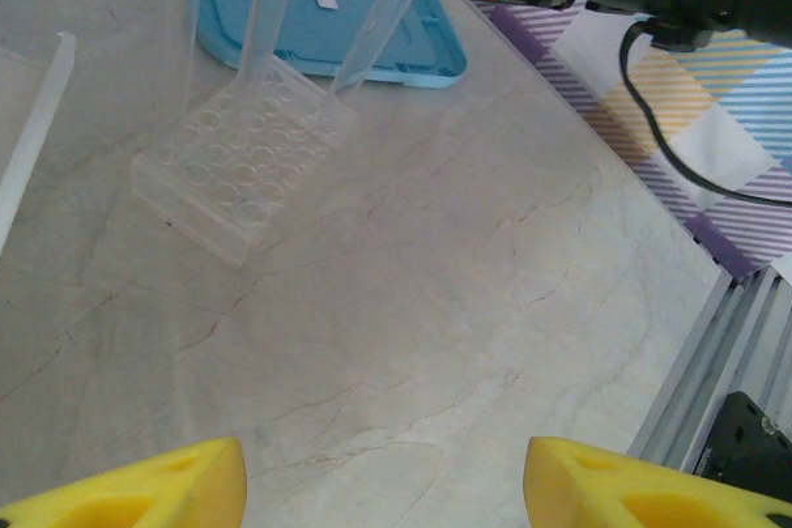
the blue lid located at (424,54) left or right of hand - Right.
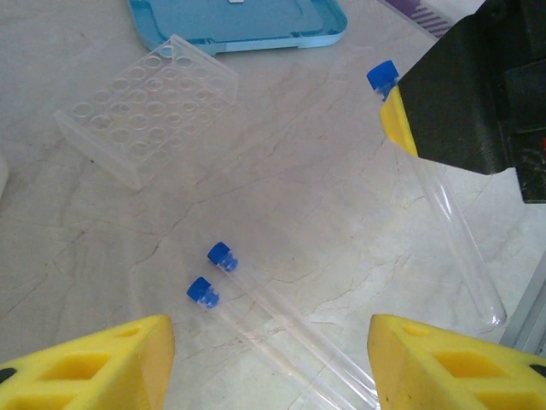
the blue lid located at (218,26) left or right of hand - Left.
